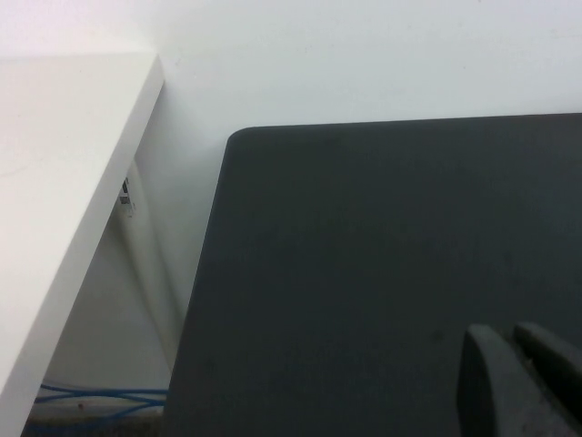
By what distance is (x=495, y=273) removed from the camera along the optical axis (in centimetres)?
47.7

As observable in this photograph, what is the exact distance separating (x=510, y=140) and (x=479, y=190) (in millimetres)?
101

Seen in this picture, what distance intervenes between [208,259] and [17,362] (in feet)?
0.62

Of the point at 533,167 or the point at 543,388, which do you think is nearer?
the point at 543,388

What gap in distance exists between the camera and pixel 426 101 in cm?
63.6

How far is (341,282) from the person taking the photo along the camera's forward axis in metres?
0.46

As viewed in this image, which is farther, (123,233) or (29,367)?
(123,233)

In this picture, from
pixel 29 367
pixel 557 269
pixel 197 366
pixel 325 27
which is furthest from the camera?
pixel 325 27

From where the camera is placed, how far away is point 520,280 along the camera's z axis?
47.0cm

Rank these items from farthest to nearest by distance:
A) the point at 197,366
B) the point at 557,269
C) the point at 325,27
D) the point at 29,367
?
the point at 325,27, the point at 557,269, the point at 197,366, the point at 29,367

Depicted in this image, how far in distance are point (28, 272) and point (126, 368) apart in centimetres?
48.9

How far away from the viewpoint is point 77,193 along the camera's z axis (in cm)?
42.3

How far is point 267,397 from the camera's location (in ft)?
1.24

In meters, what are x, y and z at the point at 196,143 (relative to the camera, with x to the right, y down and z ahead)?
(-0.114, -0.095, 0.655)

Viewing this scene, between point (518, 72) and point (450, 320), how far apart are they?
333 mm

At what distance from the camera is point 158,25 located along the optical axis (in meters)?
0.56

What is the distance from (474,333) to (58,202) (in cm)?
37.4

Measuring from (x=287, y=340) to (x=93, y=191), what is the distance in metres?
0.19

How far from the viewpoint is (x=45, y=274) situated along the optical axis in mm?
366

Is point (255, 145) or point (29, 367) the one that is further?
point (255, 145)

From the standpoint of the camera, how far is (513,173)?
1.897ft

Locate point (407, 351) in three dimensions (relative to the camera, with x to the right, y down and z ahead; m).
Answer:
(0.083, 0.093, 0.404)

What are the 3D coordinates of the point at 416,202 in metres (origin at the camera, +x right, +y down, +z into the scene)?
(0.123, -0.021, 0.550)
